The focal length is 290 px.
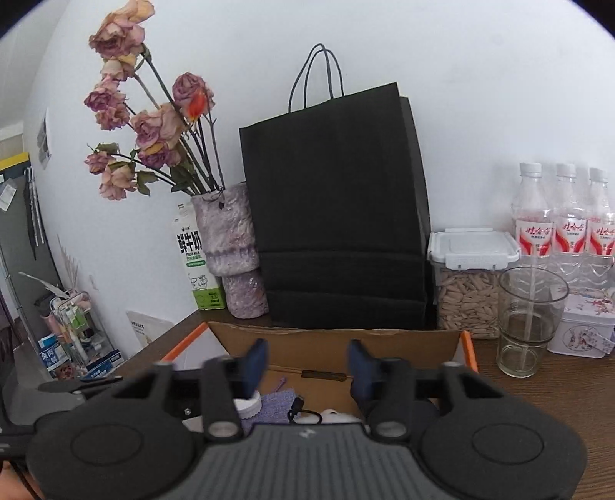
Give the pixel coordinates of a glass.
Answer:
(531, 319)

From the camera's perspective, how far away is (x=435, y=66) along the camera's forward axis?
30.4cm

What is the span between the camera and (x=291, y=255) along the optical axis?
42.5 cm

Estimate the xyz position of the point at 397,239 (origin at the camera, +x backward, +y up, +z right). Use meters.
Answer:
(-0.331, 0.046, 0.107)

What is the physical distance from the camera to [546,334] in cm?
22.7

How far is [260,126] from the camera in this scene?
37.3cm

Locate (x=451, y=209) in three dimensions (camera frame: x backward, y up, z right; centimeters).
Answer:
(-39.1, 10.5, 21.9)

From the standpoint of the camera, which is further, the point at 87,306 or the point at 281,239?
the point at 87,306

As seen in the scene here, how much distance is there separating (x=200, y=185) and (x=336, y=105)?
0.256 meters

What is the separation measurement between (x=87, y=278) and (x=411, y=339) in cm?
173.3

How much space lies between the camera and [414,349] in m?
0.281

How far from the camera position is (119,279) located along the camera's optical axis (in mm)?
1050

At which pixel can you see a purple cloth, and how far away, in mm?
(277,400), 301 mm

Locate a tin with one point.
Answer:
[584, 330]

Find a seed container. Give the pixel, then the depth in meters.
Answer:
(469,288), 0.315 meters

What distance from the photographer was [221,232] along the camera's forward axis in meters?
0.457

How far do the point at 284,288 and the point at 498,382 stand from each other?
0.341 metres

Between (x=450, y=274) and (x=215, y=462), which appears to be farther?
(x=450, y=274)

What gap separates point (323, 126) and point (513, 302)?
0.313 metres

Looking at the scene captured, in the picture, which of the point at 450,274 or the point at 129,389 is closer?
the point at 129,389

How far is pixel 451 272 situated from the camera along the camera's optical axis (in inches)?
12.53
